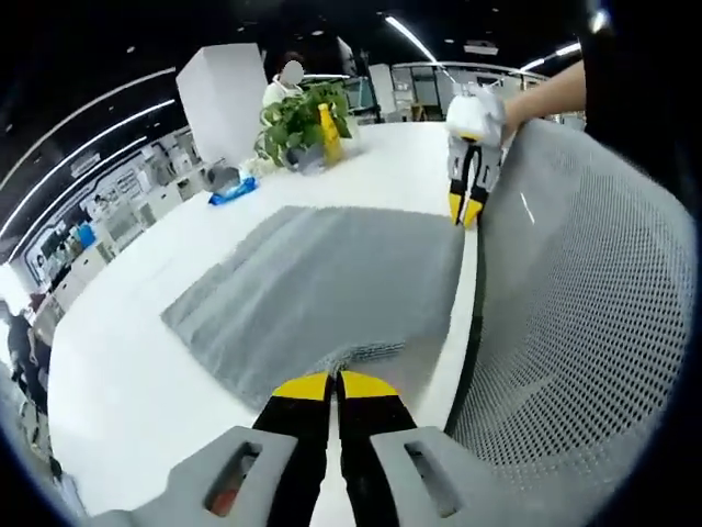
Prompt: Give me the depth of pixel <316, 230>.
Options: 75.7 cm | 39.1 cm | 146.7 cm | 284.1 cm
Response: 39.1 cm

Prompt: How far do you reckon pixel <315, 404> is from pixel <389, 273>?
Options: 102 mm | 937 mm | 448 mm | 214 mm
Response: 214 mm

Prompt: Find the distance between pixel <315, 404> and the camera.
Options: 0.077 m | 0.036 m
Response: 0.077 m

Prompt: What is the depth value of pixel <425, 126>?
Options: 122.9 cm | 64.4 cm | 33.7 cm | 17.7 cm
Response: 122.9 cm

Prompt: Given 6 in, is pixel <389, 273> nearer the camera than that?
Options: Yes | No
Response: No

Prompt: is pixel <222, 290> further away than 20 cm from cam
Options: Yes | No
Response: Yes

